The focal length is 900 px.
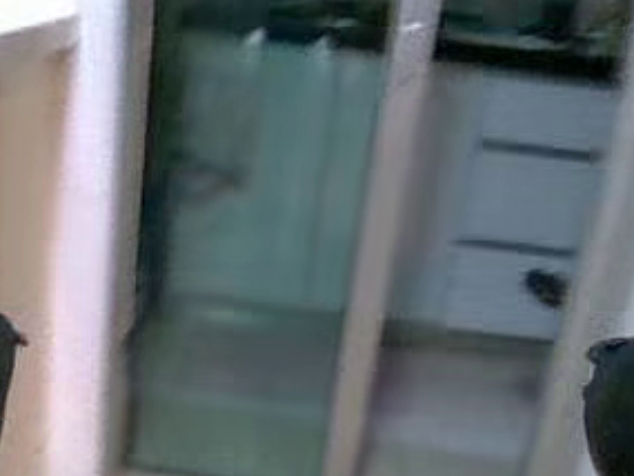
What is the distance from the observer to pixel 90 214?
1097 millimetres

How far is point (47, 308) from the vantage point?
3.667 feet

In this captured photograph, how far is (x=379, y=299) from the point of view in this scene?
126.0cm

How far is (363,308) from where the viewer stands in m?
1.261

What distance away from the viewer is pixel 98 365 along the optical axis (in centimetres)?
115.2

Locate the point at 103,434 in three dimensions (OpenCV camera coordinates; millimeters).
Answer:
(-294, 270, 1209)

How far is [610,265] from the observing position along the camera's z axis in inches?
46.06

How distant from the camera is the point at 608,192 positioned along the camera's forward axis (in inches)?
47.10

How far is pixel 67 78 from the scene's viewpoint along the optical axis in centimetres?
106.3

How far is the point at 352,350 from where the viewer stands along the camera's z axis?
50.31 inches
